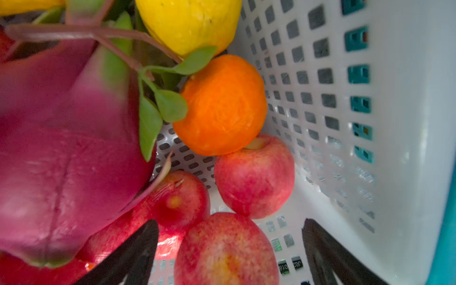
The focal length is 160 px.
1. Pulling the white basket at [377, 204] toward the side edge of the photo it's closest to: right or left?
right
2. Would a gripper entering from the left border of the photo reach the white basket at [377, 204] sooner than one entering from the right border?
no
